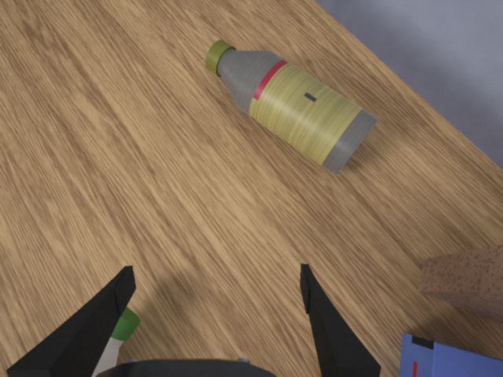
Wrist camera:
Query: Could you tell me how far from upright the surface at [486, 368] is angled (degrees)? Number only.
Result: 90
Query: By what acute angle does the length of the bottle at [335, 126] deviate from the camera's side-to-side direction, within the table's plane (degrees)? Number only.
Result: 38
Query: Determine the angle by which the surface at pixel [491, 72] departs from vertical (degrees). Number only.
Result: 0
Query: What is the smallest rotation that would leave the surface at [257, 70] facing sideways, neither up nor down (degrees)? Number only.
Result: 75
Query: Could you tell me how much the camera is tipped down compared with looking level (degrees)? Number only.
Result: 72
